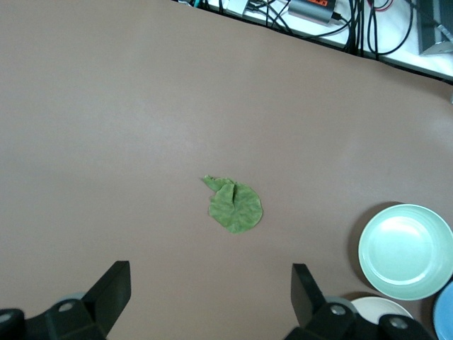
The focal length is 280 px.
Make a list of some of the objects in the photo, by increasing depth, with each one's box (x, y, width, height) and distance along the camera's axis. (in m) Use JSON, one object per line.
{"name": "light green plate", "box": [358, 204, 95, 96], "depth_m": 0.577}
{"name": "green leaf", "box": [203, 176, 60, 58], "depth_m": 0.595}

